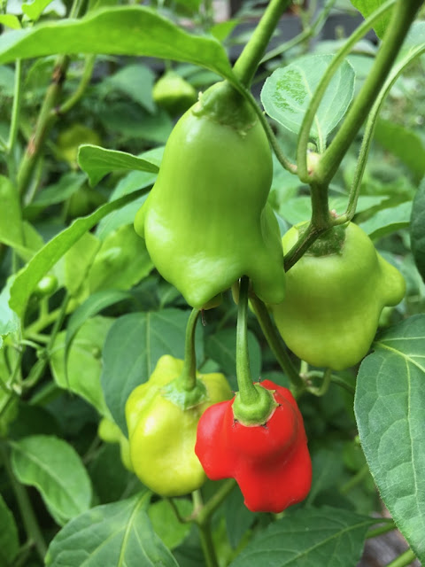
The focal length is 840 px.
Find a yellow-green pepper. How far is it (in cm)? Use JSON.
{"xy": [168, 430], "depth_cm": 29.7}
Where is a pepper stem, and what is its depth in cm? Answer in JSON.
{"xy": [249, 392], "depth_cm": 26.0}
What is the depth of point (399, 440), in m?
0.260
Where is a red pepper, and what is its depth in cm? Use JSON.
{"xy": [258, 453], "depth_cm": 26.7}
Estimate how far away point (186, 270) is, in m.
0.241
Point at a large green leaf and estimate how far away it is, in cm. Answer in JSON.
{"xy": [57, 252], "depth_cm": 29.0}
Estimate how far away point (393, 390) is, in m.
0.274
